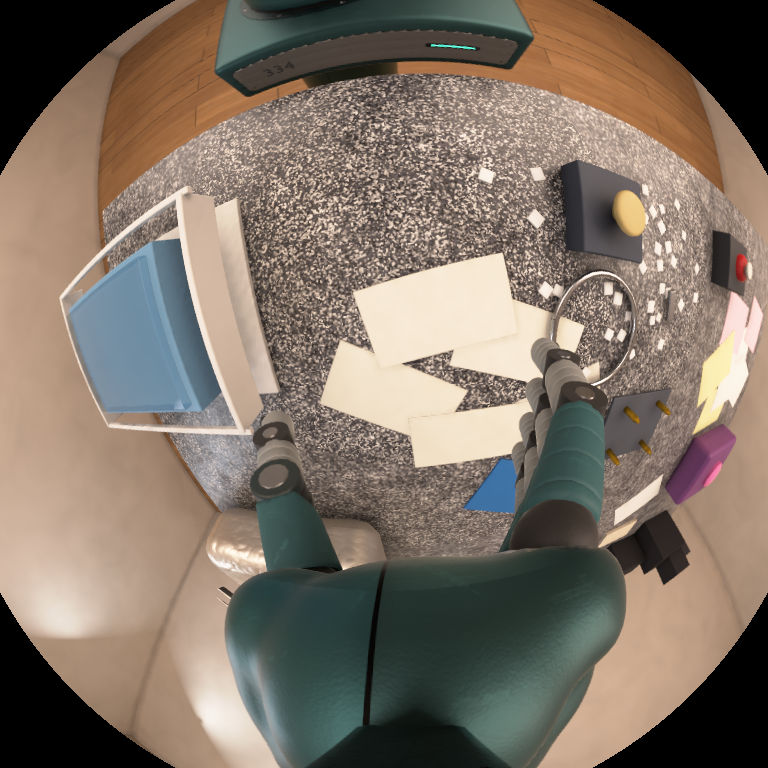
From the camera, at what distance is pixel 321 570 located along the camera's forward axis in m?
0.062

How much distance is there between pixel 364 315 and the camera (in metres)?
0.267

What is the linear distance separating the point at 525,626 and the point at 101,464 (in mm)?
1953

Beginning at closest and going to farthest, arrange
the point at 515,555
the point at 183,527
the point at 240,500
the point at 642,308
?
the point at 515,555 → the point at 642,308 → the point at 240,500 → the point at 183,527

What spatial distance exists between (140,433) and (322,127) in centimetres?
200.8

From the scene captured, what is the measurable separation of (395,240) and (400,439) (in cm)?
24.4

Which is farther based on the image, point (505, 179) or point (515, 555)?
point (505, 179)

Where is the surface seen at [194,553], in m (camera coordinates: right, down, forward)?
(-1.565, 1.400, 1.454)

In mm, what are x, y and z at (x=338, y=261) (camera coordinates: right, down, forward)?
(-46, -123, 243)

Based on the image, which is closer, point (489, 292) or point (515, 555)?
point (515, 555)

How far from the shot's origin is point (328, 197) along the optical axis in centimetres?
21.1

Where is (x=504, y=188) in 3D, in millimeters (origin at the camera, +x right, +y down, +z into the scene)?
(121, -196, 193)

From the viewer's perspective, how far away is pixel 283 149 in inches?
7.15

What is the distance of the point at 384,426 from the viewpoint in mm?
335

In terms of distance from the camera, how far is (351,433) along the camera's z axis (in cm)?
34.6

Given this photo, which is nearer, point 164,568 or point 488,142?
point 488,142

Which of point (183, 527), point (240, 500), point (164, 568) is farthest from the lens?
point (183, 527)

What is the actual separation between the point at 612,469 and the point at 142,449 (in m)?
2.301

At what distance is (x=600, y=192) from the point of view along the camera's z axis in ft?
0.490

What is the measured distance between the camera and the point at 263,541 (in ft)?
0.236

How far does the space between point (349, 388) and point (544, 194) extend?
31.7cm

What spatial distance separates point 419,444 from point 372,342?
0.503 ft

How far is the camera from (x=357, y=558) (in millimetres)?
348
